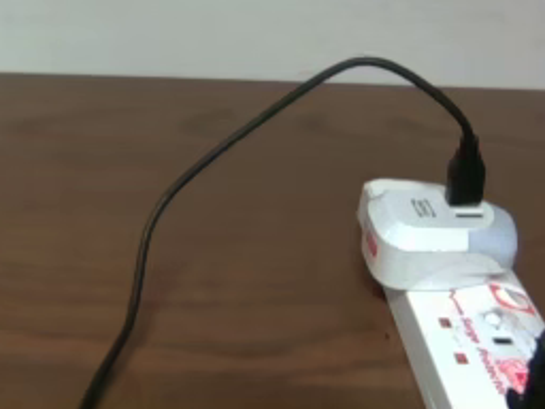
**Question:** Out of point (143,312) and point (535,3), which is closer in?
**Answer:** Point (143,312).

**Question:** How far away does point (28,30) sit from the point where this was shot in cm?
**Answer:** 57.3 cm.

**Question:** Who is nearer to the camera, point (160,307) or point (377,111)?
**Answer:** Point (160,307).

